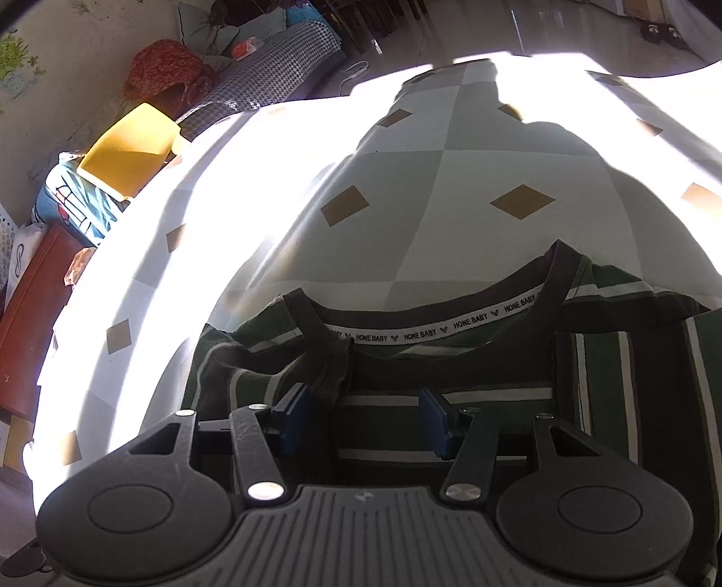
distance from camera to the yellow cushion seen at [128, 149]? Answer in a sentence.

The yellow cushion seen at [128, 149] lies at roughly 577 millimetres from the camera.

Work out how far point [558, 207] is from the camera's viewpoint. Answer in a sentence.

Point [558, 207] is at a depth of 216 millimetres.

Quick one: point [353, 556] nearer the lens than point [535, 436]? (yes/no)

yes

